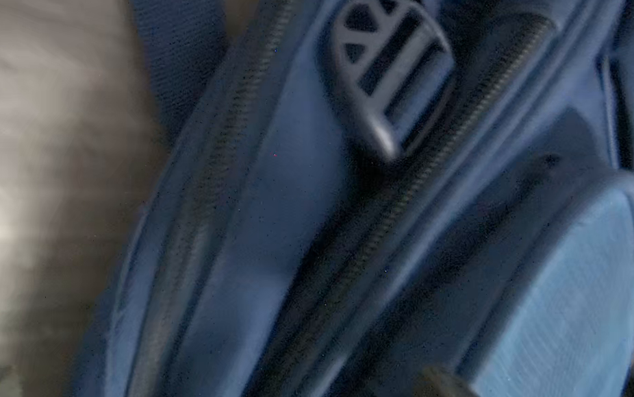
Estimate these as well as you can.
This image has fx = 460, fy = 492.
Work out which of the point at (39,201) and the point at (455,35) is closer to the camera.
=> point at (39,201)
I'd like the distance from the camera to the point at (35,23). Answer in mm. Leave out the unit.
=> 83
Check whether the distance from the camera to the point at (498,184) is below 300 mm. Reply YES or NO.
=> YES
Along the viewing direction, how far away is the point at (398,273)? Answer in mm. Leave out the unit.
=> 117
